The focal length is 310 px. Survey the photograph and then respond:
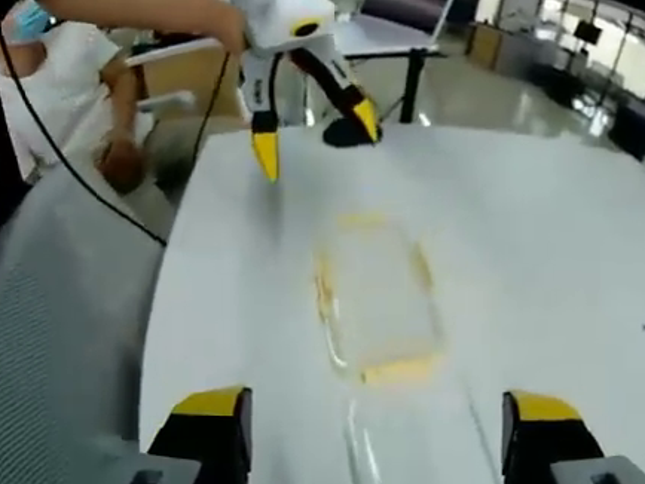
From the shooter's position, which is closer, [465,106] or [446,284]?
[446,284]

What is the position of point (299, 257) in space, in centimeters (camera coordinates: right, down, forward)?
(-2.5, 1.7, 33.8)

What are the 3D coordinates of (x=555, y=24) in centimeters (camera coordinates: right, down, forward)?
(351.6, -364.6, 310.6)

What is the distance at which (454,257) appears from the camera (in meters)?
0.33

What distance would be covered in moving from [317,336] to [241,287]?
0.313ft

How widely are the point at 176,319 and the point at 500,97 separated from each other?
4.12 meters

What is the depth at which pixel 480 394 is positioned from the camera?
22.5 centimetres

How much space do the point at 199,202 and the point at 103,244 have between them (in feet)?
0.53

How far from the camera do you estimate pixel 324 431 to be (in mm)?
215

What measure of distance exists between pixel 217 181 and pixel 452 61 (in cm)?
506.9

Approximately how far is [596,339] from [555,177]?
0.35 m

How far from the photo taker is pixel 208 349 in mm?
267

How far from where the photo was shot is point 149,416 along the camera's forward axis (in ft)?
0.72

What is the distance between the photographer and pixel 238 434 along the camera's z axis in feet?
0.25

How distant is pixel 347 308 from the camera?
293 mm

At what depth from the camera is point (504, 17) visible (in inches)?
142.76

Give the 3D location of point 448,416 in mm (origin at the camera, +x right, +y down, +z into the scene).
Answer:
(99, 144, 215)

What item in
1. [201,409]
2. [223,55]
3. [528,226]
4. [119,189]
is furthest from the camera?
[223,55]

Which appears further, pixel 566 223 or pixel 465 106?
pixel 465 106

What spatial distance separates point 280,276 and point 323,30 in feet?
0.81

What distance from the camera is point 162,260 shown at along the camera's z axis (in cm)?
34.3

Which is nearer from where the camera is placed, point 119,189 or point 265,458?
point 265,458

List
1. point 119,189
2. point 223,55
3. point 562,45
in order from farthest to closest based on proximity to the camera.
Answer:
point 562,45 → point 223,55 → point 119,189
